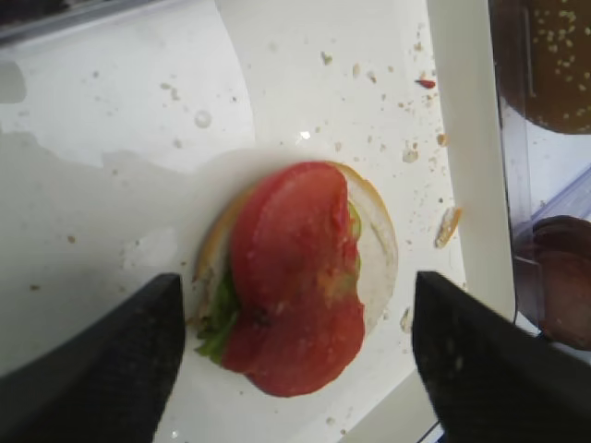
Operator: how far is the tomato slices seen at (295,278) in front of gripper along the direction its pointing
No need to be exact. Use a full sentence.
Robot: In the pointing direction, the distance still to close between the jaws and the tomato slices seen at (295,278) is 0.03 meters.
